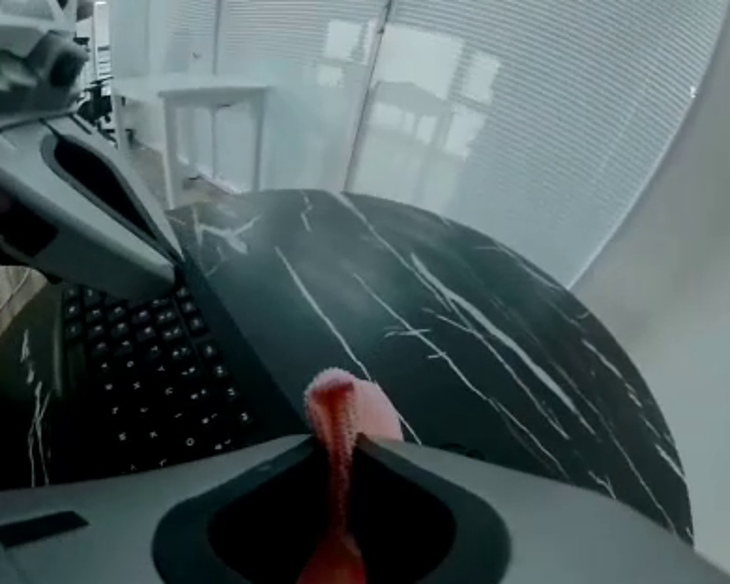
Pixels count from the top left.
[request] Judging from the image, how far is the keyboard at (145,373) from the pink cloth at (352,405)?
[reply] 6.2 inches
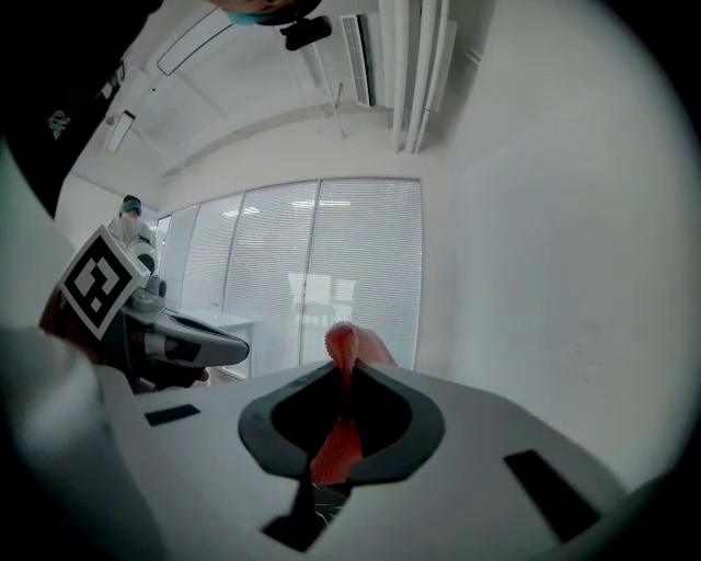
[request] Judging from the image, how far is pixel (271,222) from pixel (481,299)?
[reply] 83.7 inches
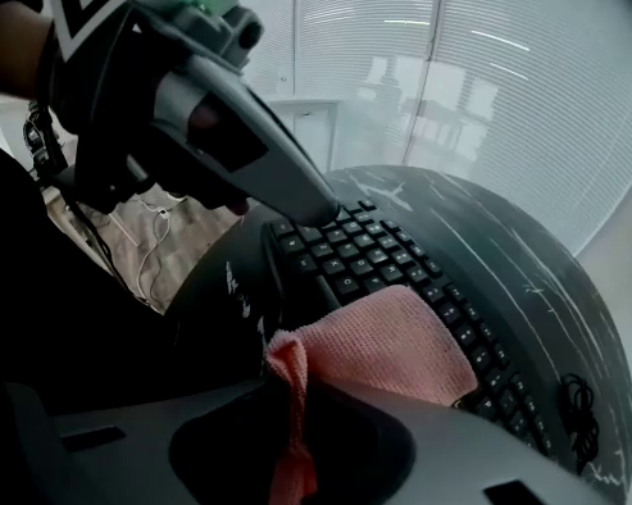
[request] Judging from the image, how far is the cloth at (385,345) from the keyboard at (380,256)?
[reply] 2.8 inches
